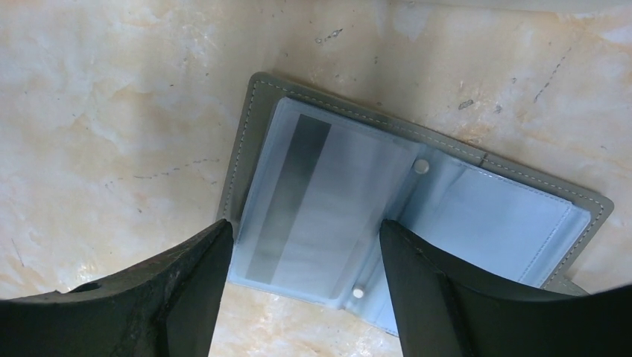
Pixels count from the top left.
The separation between the fingertips and the grey card holder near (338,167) measures 3.1 cm.
